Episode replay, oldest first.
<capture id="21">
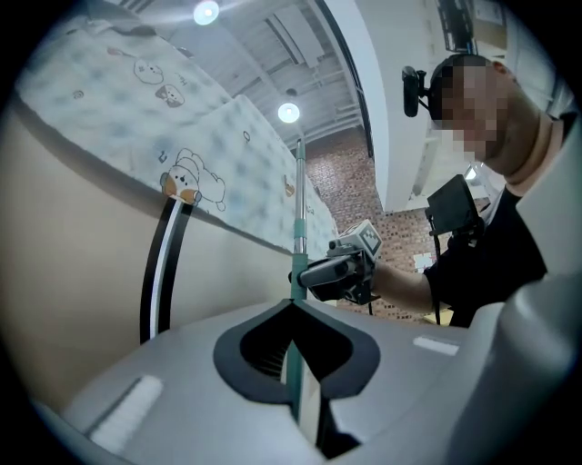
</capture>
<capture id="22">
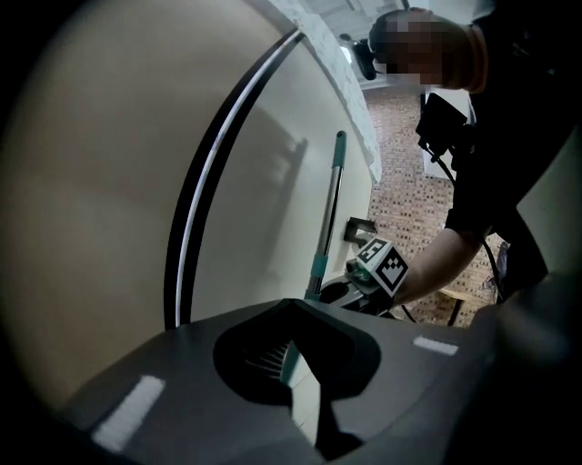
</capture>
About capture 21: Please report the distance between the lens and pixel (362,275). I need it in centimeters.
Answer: 25.5
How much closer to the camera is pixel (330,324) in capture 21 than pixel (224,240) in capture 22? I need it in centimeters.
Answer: 10.8
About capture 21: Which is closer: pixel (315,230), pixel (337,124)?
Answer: pixel (315,230)
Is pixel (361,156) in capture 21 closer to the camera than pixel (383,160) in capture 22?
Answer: No
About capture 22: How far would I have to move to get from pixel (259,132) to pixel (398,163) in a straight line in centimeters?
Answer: 284.5
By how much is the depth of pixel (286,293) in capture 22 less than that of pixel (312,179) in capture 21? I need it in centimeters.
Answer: 286.5
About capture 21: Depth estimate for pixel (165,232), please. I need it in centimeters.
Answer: 14.7
